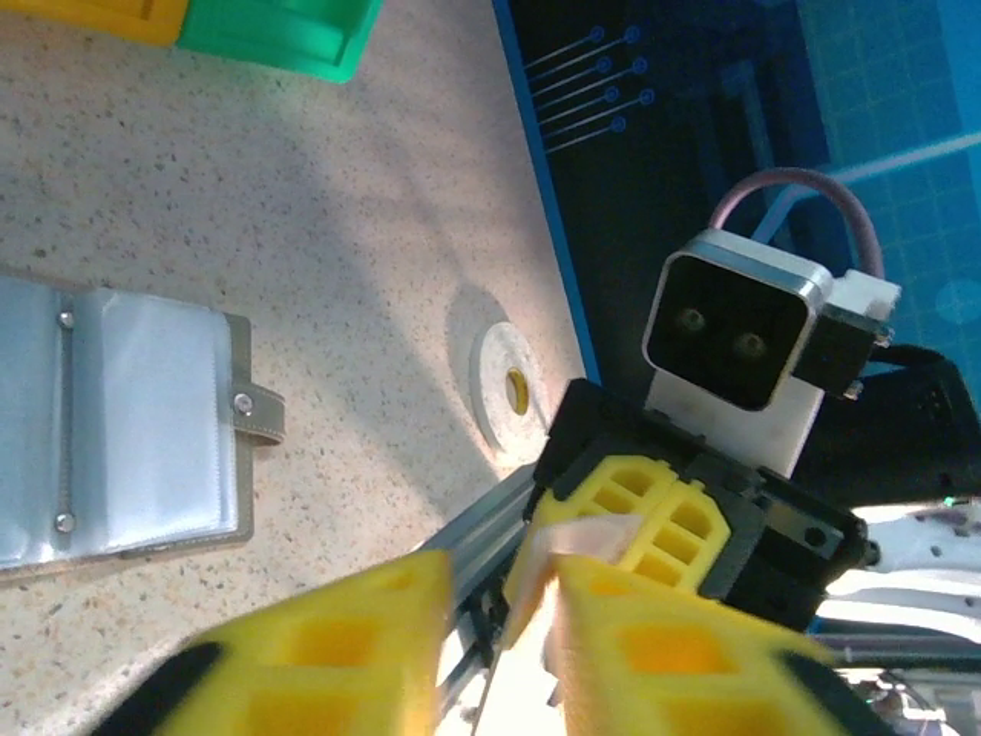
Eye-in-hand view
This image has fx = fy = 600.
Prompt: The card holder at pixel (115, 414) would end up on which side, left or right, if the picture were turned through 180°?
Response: right

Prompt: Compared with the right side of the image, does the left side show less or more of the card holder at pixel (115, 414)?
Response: more

